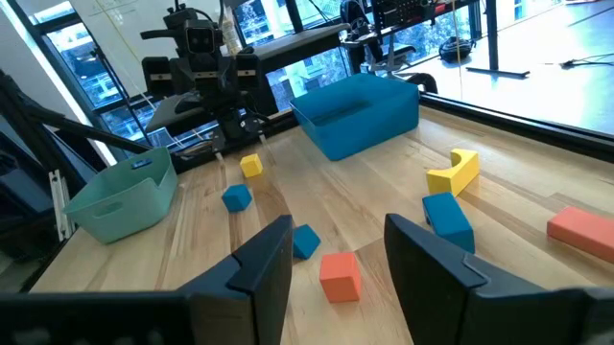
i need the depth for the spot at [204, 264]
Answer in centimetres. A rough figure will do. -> ~38 centimetres
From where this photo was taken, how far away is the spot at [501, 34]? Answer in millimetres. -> ~3395 millimetres
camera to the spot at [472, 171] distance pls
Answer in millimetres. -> ~360 millimetres
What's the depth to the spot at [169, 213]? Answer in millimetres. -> ~543 millimetres
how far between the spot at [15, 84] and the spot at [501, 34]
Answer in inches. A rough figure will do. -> ~161 inches
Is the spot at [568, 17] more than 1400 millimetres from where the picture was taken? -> yes
